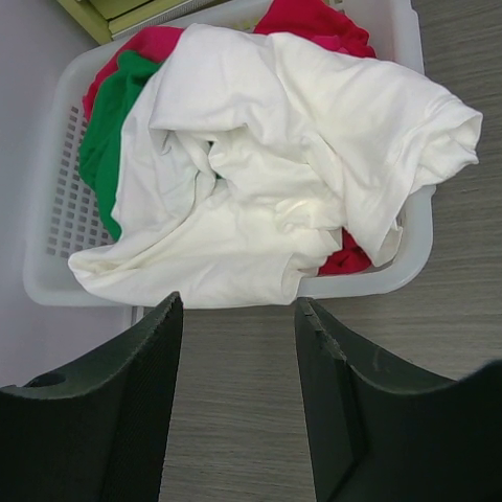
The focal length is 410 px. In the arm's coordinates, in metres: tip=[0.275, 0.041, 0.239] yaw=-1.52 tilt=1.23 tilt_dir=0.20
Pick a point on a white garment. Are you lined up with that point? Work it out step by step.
White garment: at (325, 138)
Where the gripper would land if it went straight down: (345, 352)
Error right in the picture ≈ 0.018 m, ignoring height (the point only appears left of the landing spot because of the viewpoint)
Error up in the picture ≈ 0.130 m
Picture right, in the arm's axes = (cos(yaw), sin(yaw)) = (cos(-1.52), sin(-1.52)) = (0.051, -0.999)
Picture up, in the arm's axes = (-sin(yaw), cos(yaw)) = (0.999, 0.051)
Move = error right · picture right + error up · picture up = 0.018 · (0.051, -0.999) + 0.130 · (0.999, 0.051) = (0.131, -0.011) m
Target = tip + move = (0.275, 0.041) + (0.131, -0.011) = (0.406, 0.030) m
Length of the move = √(0.131² + (-0.011)²) = 0.131 m
Lined up (within 0.02 m)? 0.131 ≥ 0.02, so no
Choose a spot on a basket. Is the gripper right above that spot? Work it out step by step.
Basket: at (65, 227)
Where the gripper would land if it went straight down: (345, 352)
Error right in the picture ≈ -0.253 m
Error up in the picture ≈ 0.124 m
Picture right, in the arm's axes = (cos(yaw), sin(yaw)) = (cos(-1.52), sin(-1.52)) = (0.051, -0.999)
Picture up, in the arm's axes = (-sin(yaw), cos(yaw)) = (0.999, 0.051)
Move = error right · picture right + error up · picture up = -0.253 · (0.051, -0.999) + 0.124 · (0.999, 0.051) = (0.111, 0.259) m
Target = tip + move = (0.275, 0.041) + (0.111, 0.259) = (0.386, 0.300) m
Length of the move = √(0.111² + 0.259²) = 0.282 m
Lined up (within 0.02 m)? 0.282 ≥ 0.02, so no
